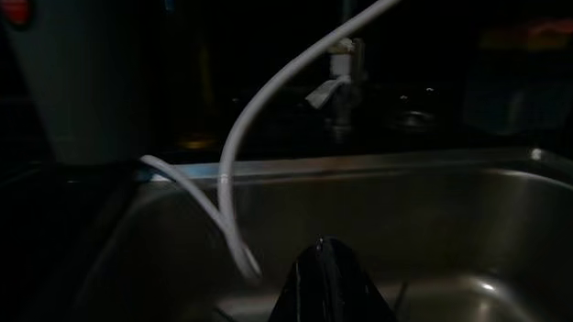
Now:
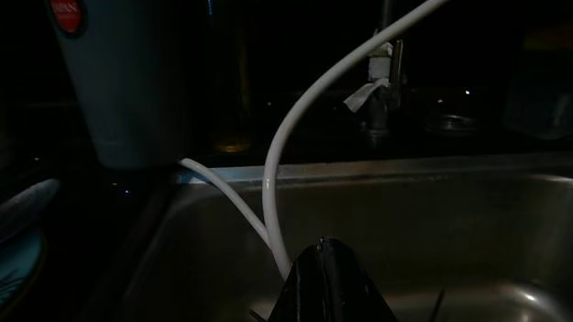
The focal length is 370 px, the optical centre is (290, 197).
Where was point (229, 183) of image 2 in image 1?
[192, 180]
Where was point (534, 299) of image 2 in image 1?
[492, 288]
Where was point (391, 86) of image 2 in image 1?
[351, 83]
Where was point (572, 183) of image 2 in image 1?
[525, 177]
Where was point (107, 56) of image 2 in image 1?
[60, 50]
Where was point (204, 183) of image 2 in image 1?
[167, 181]
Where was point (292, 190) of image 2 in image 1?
[258, 186]
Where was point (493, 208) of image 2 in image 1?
[453, 202]
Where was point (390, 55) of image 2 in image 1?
[350, 52]
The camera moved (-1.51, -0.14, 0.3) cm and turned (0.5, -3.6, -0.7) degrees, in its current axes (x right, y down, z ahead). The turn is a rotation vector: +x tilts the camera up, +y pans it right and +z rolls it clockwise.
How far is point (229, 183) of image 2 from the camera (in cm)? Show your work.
In image 1: (192, 180)
Lens distortion: small
With the camera's turn undone = (192, 180) rotated by (-0.5, 3.6, 0.7) degrees = (217, 182)
Shift in x = 217 - 229 = -12 px
Pixels from centre = 217 - 290 = -73 px
Depth = (focal length × move right - pixels from centre × move ahead) / shift = (370 × (-1.51) - (-73) × 0.3) / (-12) = (-558.7 - (-21.9)) / (-12) = -536.8 / (-12) = 44.7 cm
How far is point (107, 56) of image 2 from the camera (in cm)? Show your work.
In image 1: (60, 50)
Lens distortion: small
With the camera's turn undone = (60, 50) rotated by (-0.5, 3.6, 0.7) degrees = (93, 56)
Shift in x = 93 - 107 = -14 px
Pixels from centre = 93 - 290 = -197 px
Depth = (focal length × move right - pixels from centre × move ahead) / shift = (370 × (-1.51) - (-197) × 0.3) / (-14) = (-558.7 - (-59.1)) / (-14) = -499.6 / (-14) = 35.7 cm
